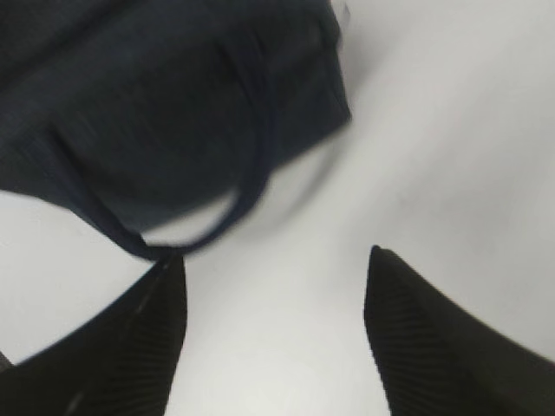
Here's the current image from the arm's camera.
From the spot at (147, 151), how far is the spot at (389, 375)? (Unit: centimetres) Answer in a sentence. The segment joining the spot at (147, 151) and the spot at (389, 375) has a length of 17.3 cm.
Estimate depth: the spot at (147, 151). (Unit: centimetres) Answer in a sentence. Measured from the camera, the spot at (147, 151) is 23.0 cm away.
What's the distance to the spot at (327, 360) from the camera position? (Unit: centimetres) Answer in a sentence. From where the picture was taken, the spot at (327, 360) is about 32.6 cm away.
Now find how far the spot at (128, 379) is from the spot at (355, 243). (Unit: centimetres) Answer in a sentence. The real-world distance between the spot at (355, 243) and the spot at (128, 379) is approximately 28.2 cm.
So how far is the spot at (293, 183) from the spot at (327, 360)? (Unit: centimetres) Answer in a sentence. Going straight from the spot at (293, 183) to the spot at (327, 360) covers 14.4 cm.
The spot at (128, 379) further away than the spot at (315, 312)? No.
